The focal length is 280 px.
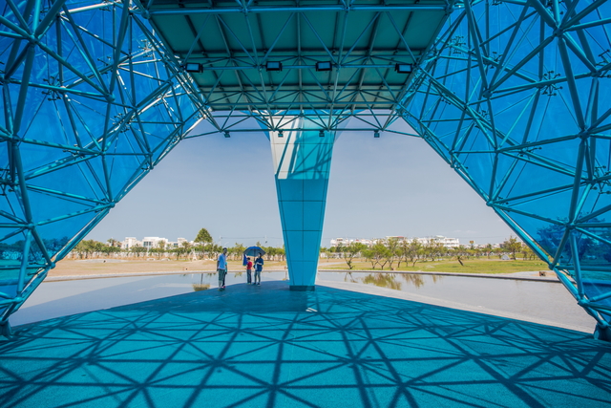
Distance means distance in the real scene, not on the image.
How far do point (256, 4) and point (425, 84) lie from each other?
11.0m

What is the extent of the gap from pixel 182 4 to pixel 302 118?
10.9 metres

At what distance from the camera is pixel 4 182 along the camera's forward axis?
31.1 feet

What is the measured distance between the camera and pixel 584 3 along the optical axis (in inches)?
371

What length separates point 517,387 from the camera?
6.16 meters

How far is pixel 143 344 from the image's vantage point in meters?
8.65

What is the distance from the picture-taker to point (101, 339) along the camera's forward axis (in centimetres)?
911

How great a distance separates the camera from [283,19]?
12.2 m

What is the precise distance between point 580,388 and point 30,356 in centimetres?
1369

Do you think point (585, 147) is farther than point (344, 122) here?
No

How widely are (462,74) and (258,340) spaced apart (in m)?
17.0

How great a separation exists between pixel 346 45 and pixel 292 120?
7.38 meters

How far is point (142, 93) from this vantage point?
1547cm

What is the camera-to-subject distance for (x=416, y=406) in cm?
541

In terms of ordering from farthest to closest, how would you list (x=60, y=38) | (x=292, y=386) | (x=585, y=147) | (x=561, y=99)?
(x=561, y=99)
(x=60, y=38)
(x=585, y=147)
(x=292, y=386)

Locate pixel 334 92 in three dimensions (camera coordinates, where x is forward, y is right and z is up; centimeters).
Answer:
(1598, 165, 632)

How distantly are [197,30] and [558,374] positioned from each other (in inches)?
677

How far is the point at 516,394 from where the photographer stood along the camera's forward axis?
589 cm

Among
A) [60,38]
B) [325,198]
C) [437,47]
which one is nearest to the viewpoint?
[60,38]

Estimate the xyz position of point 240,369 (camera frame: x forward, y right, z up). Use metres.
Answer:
(6.91, -1.60, -4.04)

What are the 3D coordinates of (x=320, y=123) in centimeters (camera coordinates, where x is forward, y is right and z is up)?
(2088, 109, 593)

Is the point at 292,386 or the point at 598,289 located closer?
the point at 292,386

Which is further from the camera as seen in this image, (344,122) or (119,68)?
(344,122)
